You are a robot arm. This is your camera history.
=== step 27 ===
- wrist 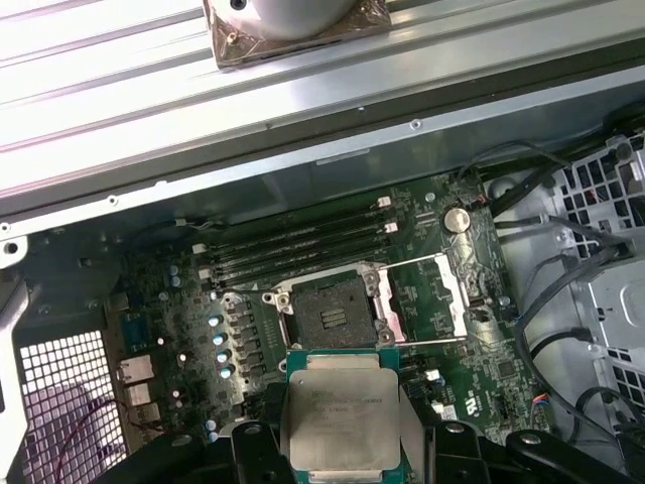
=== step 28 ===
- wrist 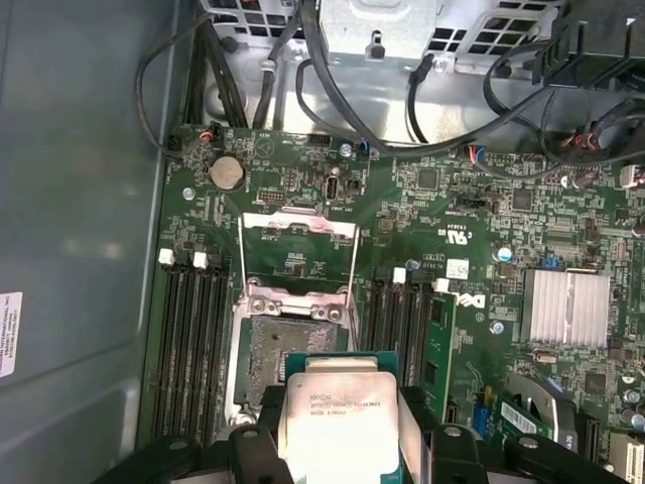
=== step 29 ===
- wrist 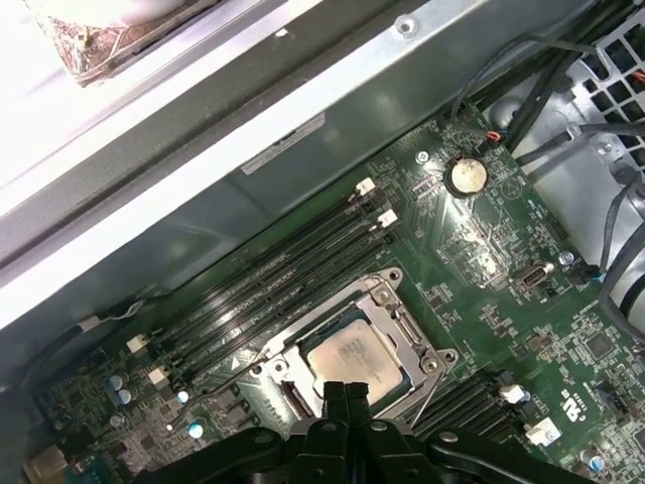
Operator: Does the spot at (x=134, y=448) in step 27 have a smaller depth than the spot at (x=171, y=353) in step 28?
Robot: no
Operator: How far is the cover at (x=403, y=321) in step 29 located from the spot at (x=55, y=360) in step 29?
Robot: 17.9 cm
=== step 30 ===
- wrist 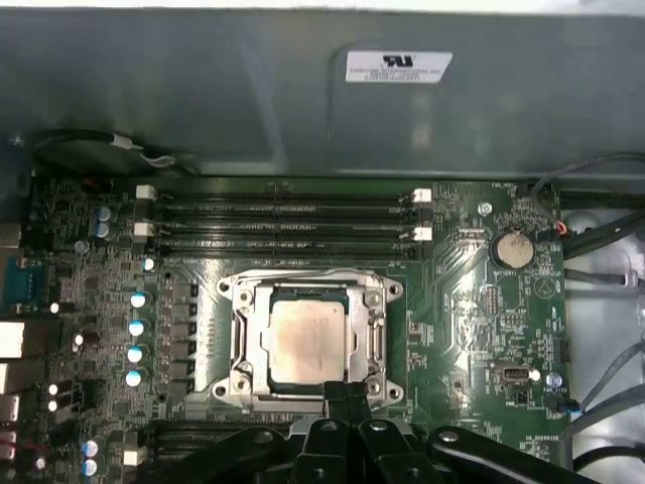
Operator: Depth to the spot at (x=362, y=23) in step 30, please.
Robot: 10.0 cm
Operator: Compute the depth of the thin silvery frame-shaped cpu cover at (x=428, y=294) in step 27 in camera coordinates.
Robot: 31.7 cm
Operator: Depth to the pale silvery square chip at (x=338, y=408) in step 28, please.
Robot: 15.1 cm
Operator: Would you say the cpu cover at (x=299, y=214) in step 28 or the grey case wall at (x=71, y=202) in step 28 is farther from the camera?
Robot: the cpu cover
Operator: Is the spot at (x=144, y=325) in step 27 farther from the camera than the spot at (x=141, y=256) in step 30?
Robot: yes
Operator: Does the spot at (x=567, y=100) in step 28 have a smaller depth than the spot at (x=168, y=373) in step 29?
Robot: no
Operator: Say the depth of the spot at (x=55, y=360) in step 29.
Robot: 19.6 cm
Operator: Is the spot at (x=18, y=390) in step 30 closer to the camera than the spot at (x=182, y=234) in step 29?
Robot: no
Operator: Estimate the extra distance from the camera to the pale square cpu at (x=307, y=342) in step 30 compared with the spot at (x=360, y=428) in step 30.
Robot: 9.6 cm
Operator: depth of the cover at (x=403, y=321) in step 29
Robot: 22.0 cm
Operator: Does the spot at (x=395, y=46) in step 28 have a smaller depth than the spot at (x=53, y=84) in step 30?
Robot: no
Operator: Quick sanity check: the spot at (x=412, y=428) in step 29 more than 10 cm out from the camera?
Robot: yes
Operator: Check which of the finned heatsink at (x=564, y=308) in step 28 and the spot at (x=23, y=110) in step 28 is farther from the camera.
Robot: the finned heatsink at (x=564, y=308) in step 28
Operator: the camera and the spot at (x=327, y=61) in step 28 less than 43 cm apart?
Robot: yes
